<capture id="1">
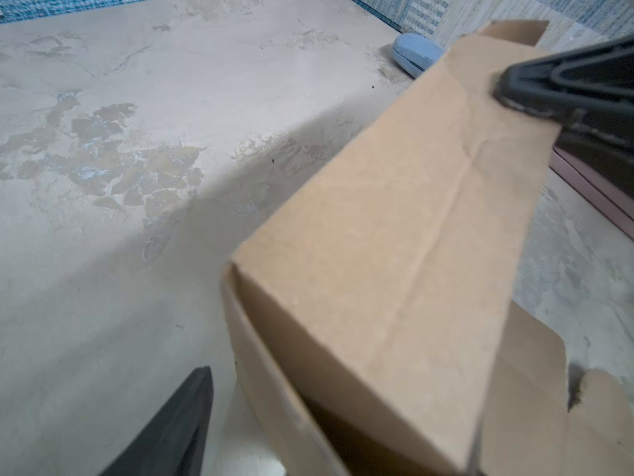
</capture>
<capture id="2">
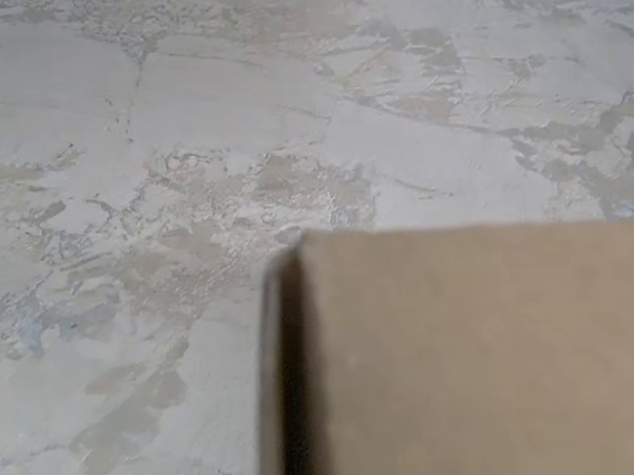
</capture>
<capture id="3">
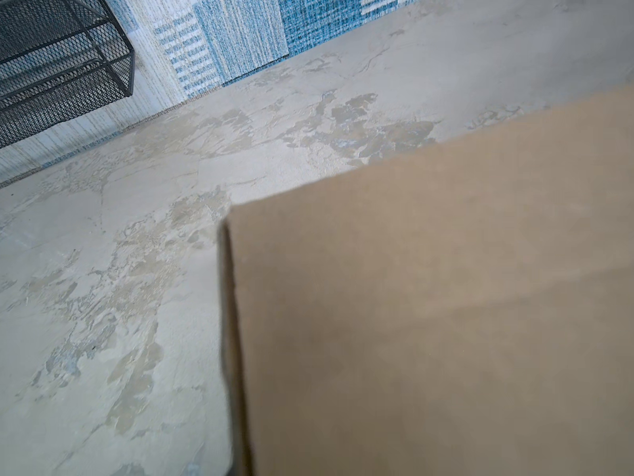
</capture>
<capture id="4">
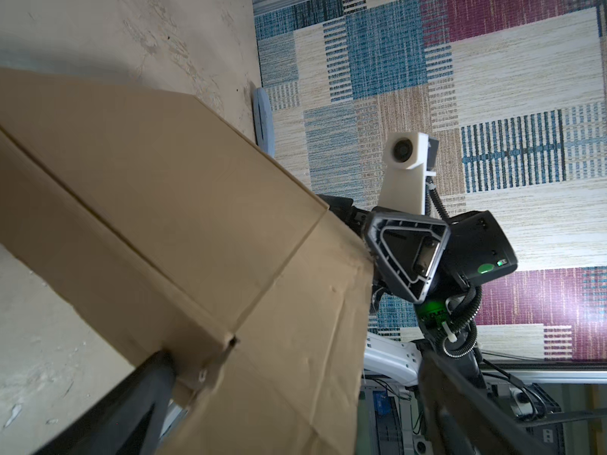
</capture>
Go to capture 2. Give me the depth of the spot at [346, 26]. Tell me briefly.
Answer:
About 0.483 meters from the camera.
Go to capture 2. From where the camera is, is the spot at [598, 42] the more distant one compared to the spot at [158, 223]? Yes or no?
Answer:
Yes
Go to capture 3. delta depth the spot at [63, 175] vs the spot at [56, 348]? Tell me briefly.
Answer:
Close to 0.157 meters.
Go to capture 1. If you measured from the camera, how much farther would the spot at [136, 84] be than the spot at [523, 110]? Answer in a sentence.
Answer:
That's about 0.168 meters.
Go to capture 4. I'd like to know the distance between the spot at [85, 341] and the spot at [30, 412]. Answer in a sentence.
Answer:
It comes to 0.042 meters.
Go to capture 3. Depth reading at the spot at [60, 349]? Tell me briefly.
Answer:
Around 0.216 meters.
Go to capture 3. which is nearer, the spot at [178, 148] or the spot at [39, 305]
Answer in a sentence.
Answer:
It's the spot at [39, 305].
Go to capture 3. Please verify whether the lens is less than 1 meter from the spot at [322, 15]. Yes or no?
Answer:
Yes
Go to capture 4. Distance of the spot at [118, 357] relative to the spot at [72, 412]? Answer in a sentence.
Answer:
I'd say 0.041 meters.
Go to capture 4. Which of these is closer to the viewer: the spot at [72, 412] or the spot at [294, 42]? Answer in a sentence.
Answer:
The spot at [72, 412] is in front.
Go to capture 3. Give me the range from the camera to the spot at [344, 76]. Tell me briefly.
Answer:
Maybe 0.375 meters.
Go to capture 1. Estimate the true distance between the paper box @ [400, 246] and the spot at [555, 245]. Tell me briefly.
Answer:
Around 0.356 meters.
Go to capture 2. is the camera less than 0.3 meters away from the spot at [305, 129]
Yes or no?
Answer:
No
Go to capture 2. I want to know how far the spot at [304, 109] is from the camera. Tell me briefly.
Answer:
About 0.419 meters from the camera.
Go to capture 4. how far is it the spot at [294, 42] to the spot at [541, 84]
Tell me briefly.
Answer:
Looks like 0.629 meters.
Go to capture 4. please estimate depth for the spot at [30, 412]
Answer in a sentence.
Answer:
The camera is 0.148 meters from the spot at [30, 412].
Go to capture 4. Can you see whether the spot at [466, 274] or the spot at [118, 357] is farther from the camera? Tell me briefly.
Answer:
Farther: the spot at [466, 274]
